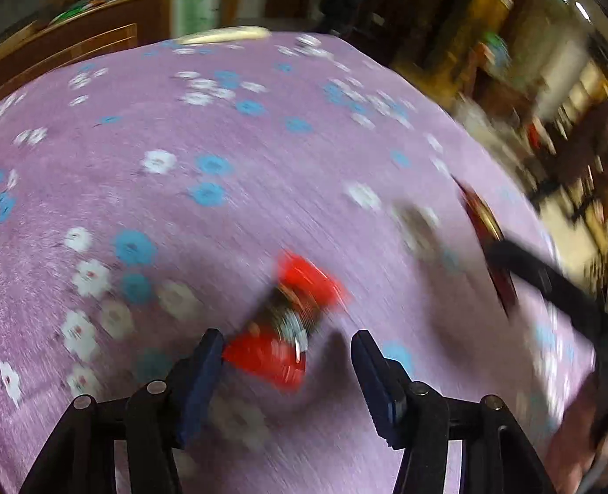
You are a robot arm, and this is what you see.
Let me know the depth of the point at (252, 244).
roughly 15.1 centimeters
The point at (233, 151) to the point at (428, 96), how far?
roughly 204.0 centimeters
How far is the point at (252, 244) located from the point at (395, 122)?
roughly 22.2 centimeters
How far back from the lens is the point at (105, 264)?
roughly 12.2 centimeters
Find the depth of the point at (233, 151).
roughly 18.9 centimeters
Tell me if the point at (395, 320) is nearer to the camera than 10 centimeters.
no
